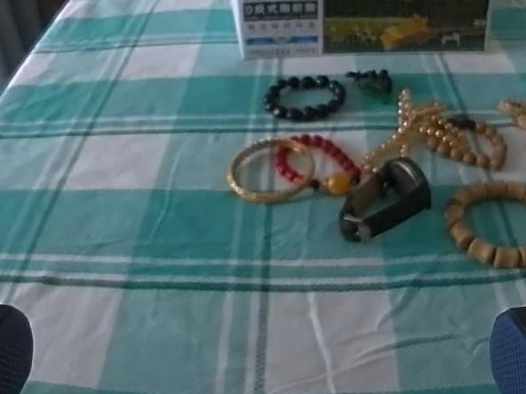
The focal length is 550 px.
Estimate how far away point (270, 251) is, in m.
0.364
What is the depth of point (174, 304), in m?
0.330
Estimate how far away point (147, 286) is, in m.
0.344
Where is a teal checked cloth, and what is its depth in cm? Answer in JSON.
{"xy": [220, 345], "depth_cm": 30.5}
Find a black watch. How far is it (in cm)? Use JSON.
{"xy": [403, 177], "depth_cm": 37.1}
